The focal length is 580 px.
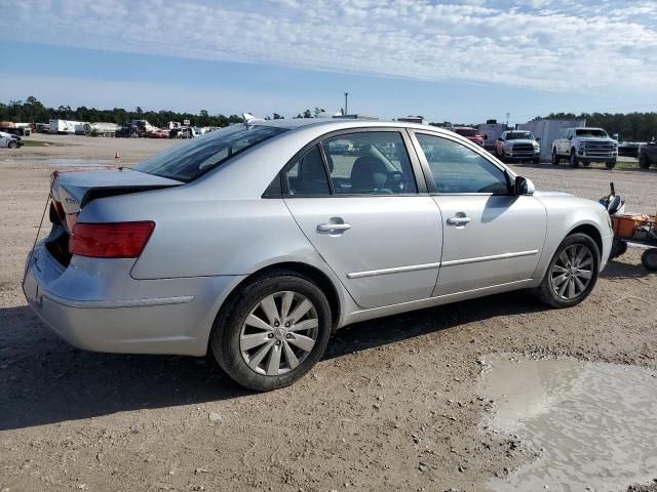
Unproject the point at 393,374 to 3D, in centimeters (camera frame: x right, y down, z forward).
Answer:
(45, 88, 401)

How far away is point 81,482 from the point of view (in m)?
2.76

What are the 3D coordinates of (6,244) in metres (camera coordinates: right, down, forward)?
(-3.93, -0.02, 7.14)

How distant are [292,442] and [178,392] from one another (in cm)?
92

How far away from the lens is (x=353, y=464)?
2.98 meters

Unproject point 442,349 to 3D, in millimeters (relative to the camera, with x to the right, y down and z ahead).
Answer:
(876, 790, 4473)

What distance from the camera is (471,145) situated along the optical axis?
4754 millimetres

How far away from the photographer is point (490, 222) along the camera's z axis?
456 centimetres

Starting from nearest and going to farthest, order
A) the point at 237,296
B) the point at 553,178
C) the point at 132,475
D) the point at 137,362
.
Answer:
1. the point at 132,475
2. the point at 237,296
3. the point at 137,362
4. the point at 553,178

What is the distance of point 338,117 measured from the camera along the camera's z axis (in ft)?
15.0

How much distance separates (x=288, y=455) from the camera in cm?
304

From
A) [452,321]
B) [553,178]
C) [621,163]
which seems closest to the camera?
[452,321]

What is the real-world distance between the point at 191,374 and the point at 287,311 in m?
0.86

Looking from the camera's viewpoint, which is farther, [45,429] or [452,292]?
[452,292]

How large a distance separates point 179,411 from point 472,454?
1689 mm

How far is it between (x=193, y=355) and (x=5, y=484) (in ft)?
3.68

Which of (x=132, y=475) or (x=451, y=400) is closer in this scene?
(x=132, y=475)

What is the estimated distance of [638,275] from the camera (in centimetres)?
680

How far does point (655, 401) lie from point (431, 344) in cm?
154

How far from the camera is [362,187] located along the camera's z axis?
4.06m

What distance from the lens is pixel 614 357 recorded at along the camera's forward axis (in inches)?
175

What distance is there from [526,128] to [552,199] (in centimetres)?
4275

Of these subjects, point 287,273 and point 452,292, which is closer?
point 287,273
